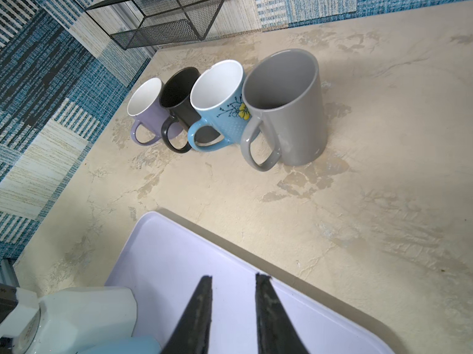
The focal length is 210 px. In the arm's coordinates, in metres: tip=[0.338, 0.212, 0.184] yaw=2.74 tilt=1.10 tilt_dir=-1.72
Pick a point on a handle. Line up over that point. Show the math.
Handle: at (250, 131)
Going straight down, the gripper lands at: (300, 302)
Offset right in the picture ≈ -0.008 m
Offset up in the picture ≈ 0.146 m
Picture right, in the arm's axes = (cos(yaw), sin(yaw)) = (cos(2.74), sin(2.74)) = (-0.920, 0.391)
Picture up, in the arm's axes = (-sin(yaw), cos(yaw)) = (-0.391, -0.920)
Move = offset right × picture right + offset up × picture up = -0.008 × (-0.920, 0.391) + 0.146 × (-0.391, -0.920) = (-0.050, -0.137) m
Goal = tip + move = (0.338, 0.212) + (-0.050, -0.137) = (0.288, 0.075) m
Distance to move = √((-0.050)² + (-0.137)²) = 0.146 m
Already lined up (within 0.02 m)? 0.146 ≥ 0.02, so no
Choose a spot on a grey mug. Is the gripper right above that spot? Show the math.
Grey mug: at (281, 85)
Going straight down, the gripper lands at: (300, 302)
Offset right in the picture ≈ 0.031 m (as if seen from straight overhead; perspective puts the point's pixel left of the landing spot)
Offset up in the picture ≈ 0.215 m
Picture right, in the arm's axes = (cos(yaw), sin(yaw)) = (cos(2.74), sin(2.74)) = (-0.920, 0.391)
Picture up, in the arm's axes = (-sin(yaw), cos(yaw)) = (-0.391, -0.920)
Move = offset right × picture right + offset up × picture up = 0.031 × (-0.920, 0.391) + 0.215 × (-0.391, -0.920) = (-0.113, -0.186) m
Goal = tip + move = (0.338, 0.212) + (-0.113, -0.186) = (0.225, 0.026) m
Distance to move = √((-0.113)² + (-0.186)²) = 0.218 m
Lined up (within 0.02 m)? 0.218 ≥ 0.02, so no
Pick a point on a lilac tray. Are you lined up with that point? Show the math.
Lilac tray: at (166, 258)
Going straight down, the gripper lands at: (300, 302)
Offset right in the picture ≈ -0.191 m
Offset up in the picture ≈ 0.059 m
Picture right, in the arm's axes = (cos(yaw), sin(yaw)) = (cos(2.74), sin(2.74)) = (-0.920, 0.391)
Picture up, in the arm's axes = (-sin(yaw), cos(yaw)) = (-0.391, -0.920)
Move = offset right × picture right + offset up × picture up = -0.191 × (-0.920, 0.391) + 0.059 × (-0.391, -0.920) = (0.153, -0.129) m
Goal = tip + move = (0.338, 0.212) + (0.153, -0.129) = (0.491, 0.083) m
Distance to move = √(0.153² + (-0.129)²) = 0.200 m
Lined up (within 0.02 m)? 0.200 ≥ 0.02, so no
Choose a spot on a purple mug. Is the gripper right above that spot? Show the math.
Purple mug: at (149, 114)
Going straight down, the gripper lands at: (300, 302)
Offset right in the picture ≈ -0.208 m
Offset up in the picture ≈ 0.283 m
Picture right, in the arm's axes = (cos(yaw), sin(yaw)) = (cos(2.74), sin(2.74)) = (-0.920, 0.391)
Picture up, in the arm's axes = (-sin(yaw), cos(yaw)) = (-0.391, -0.920)
Move = offset right × picture right + offset up × picture up = -0.208 × (-0.920, 0.391) + 0.283 × (-0.391, -0.920) = (0.081, -0.342) m
Goal = tip + move = (0.338, 0.212) + (0.081, -0.342) = (0.419, -0.130) m
Distance to move = √(0.081² + (-0.342)²) = 0.351 m
Lined up (within 0.02 m)? 0.351 ≥ 0.02, so no
